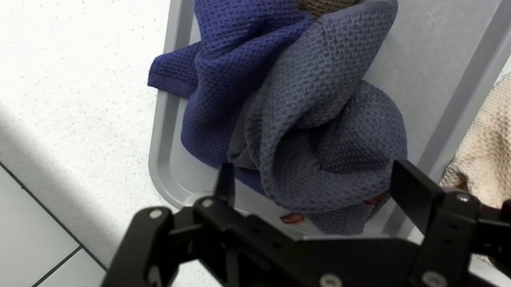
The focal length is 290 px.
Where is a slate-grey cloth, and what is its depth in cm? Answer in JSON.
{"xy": [320, 134], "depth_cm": 28.6}
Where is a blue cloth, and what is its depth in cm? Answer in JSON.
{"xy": [212, 73], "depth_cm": 20.8}
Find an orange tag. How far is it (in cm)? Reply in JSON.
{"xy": [292, 218], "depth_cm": 34.7}
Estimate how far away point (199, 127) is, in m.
0.280
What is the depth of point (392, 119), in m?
0.231
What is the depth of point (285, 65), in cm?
21.0
